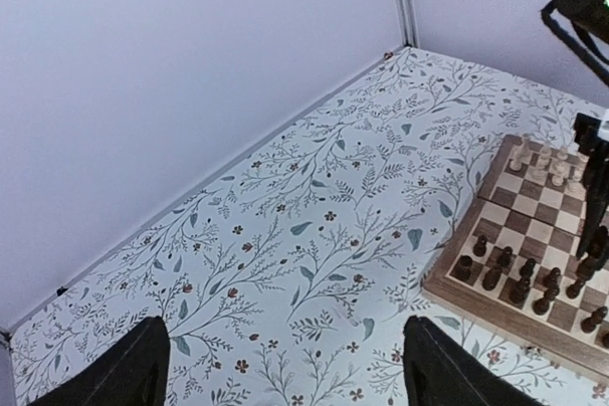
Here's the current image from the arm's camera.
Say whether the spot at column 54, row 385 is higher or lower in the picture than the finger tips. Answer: lower
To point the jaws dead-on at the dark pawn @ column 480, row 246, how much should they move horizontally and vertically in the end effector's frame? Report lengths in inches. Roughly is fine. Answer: right 8 inches / down 5 inches
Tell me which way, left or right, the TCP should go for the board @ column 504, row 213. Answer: right
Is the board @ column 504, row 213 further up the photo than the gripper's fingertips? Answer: yes
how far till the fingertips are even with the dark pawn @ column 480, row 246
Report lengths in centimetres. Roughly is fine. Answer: about 19 centimetres
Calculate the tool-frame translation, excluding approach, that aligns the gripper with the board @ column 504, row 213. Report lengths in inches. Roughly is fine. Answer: right 11 inches / down 5 inches
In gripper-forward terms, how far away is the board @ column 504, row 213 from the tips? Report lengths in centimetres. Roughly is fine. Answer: about 23 centimetres
